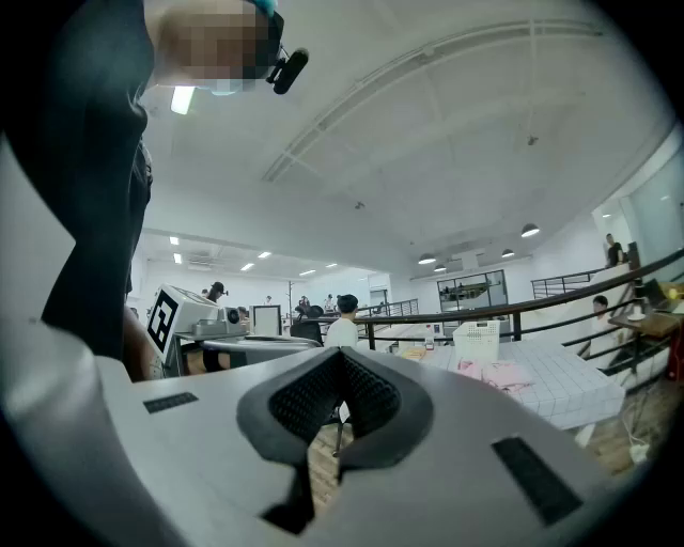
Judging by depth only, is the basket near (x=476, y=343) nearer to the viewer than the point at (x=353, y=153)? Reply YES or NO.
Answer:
YES
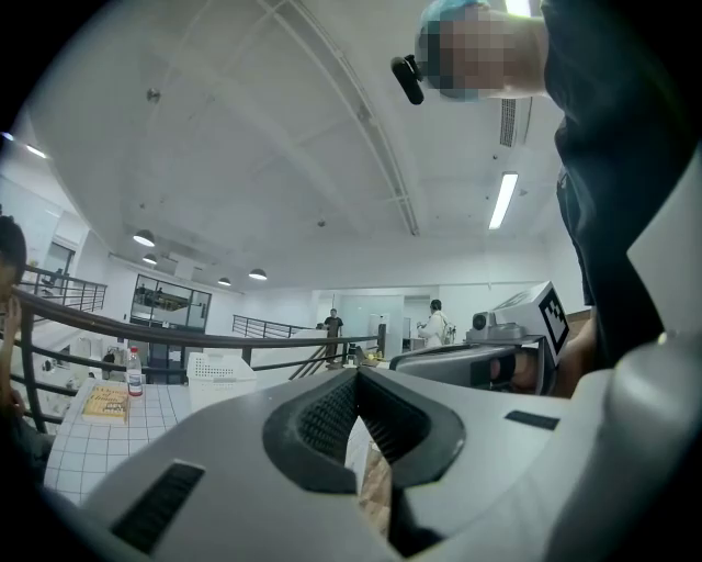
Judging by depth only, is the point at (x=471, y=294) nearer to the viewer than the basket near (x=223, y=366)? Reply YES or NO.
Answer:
NO
